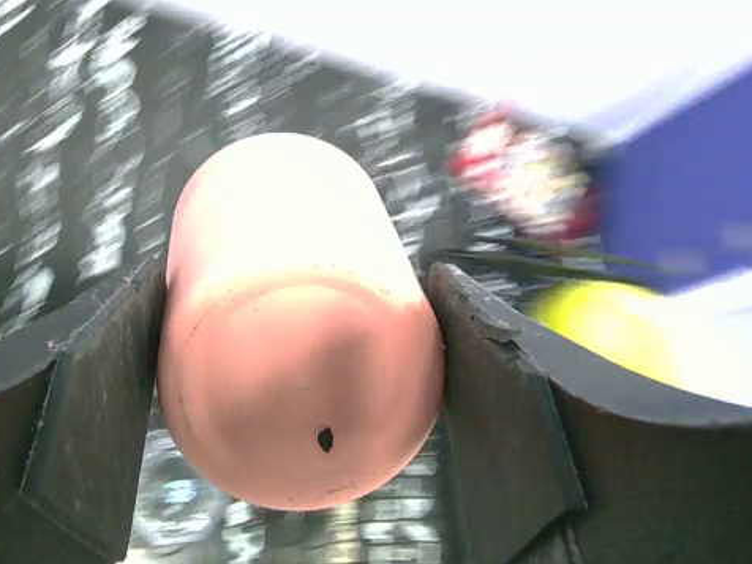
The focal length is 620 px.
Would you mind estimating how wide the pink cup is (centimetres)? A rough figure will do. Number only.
6
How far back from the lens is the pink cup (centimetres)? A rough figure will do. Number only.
12
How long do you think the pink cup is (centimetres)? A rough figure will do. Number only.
10
